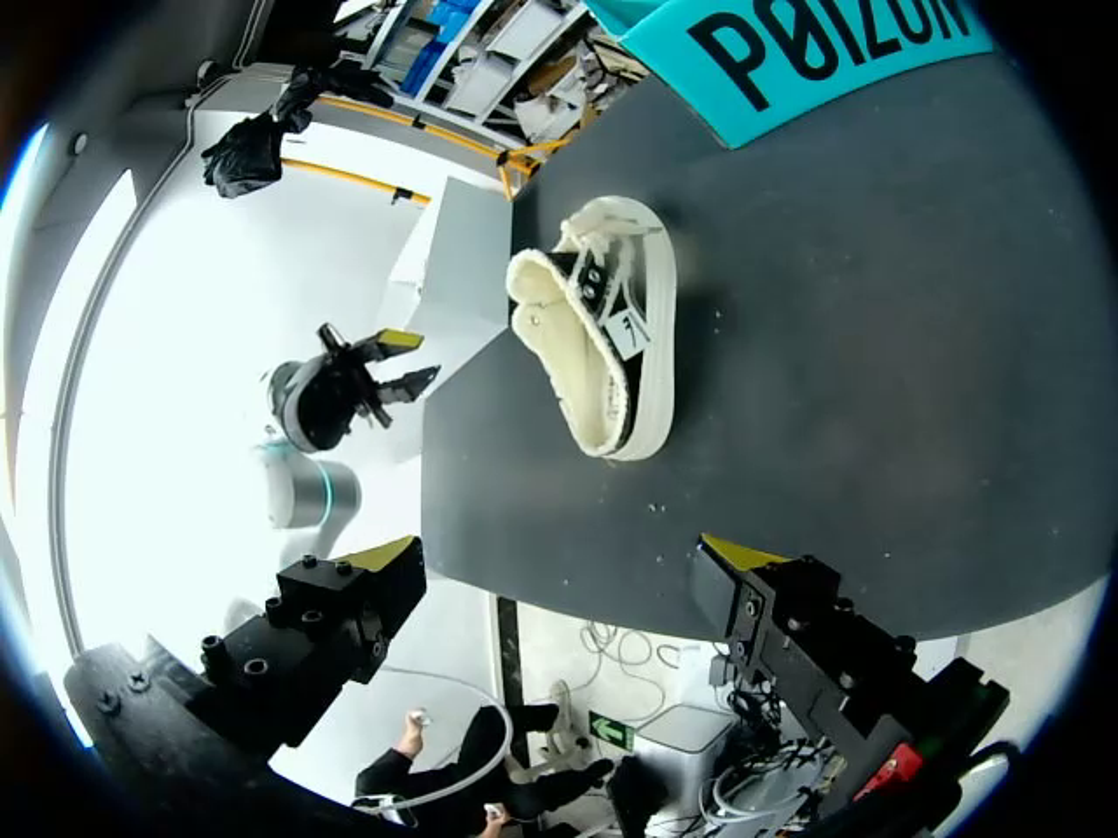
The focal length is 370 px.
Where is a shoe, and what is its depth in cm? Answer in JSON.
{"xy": [596, 297], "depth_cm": 26.5}
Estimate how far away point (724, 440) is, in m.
0.25
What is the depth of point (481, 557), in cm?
51.3
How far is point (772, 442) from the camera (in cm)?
21.8
